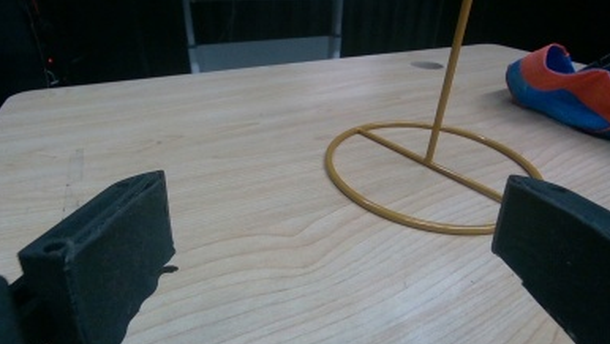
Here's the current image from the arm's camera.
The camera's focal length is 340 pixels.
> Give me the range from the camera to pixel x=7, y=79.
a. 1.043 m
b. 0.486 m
a
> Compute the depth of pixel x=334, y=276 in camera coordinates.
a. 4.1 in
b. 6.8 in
b
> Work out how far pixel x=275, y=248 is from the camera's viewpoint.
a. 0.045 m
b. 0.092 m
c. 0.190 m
c
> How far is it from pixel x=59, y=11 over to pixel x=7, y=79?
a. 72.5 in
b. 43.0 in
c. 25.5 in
c
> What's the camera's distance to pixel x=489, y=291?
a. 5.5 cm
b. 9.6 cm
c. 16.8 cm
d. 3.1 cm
c
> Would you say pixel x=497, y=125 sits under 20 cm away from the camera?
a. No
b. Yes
a
